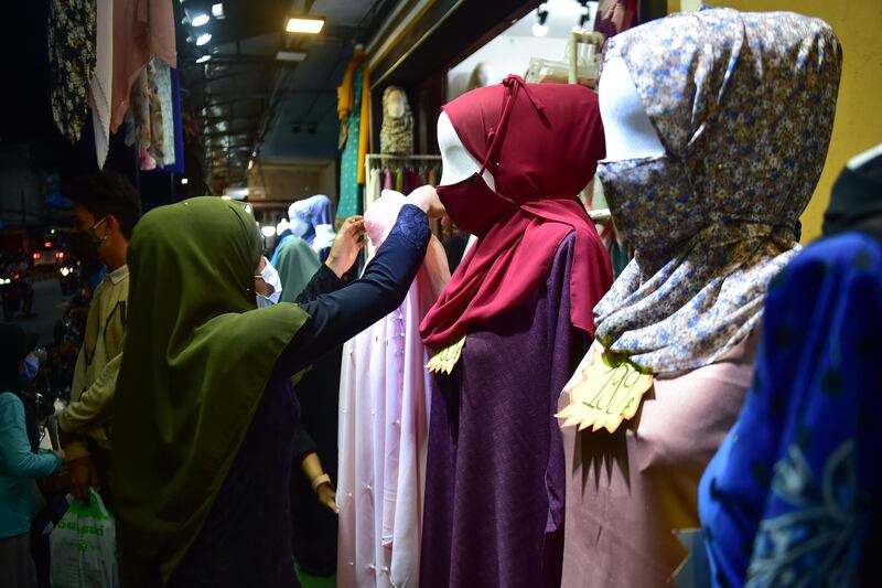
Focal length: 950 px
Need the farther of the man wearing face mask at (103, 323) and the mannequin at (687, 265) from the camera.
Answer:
The man wearing face mask.
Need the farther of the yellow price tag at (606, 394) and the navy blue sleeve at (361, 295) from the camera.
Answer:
The navy blue sleeve.
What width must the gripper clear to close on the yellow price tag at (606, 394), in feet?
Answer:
0.3 feet.
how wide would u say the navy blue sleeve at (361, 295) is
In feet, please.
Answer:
0.5 feet.
